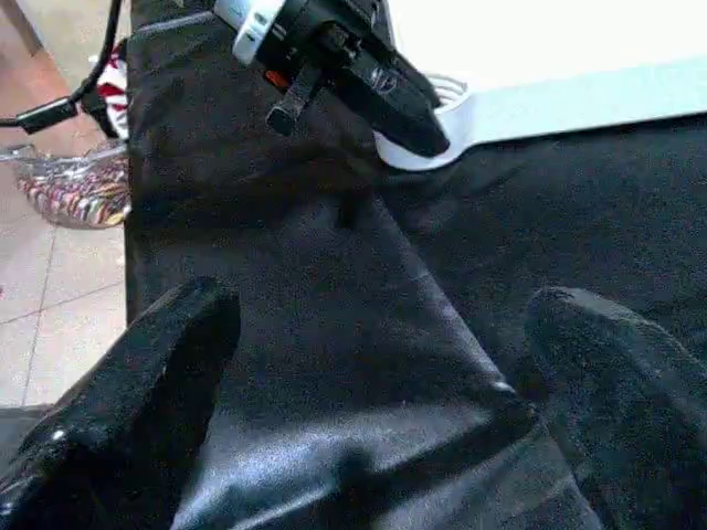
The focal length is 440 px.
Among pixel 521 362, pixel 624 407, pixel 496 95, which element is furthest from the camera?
pixel 496 95

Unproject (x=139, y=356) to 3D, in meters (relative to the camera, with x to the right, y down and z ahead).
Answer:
(-0.034, 0.014, 0.069)

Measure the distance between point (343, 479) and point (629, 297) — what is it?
0.143 metres

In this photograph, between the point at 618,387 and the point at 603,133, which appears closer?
the point at 618,387

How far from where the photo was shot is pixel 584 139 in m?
0.276

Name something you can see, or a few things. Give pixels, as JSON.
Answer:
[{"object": "crumpled patterned wrapper", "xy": [66, 183]}]

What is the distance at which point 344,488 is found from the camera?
15.2 centimetres

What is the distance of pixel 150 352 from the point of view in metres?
0.070

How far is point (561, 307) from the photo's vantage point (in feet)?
0.286

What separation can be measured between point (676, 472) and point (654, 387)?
1.2 centimetres

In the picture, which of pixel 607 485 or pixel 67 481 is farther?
pixel 607 485

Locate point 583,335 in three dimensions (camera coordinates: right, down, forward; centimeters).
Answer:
(4.3, 1.2, 8.1)

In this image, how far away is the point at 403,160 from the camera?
0.267 m

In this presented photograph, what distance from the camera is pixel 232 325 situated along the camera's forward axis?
0.093m

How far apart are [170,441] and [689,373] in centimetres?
8.2

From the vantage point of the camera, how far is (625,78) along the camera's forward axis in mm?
240

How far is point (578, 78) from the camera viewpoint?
0.790ft
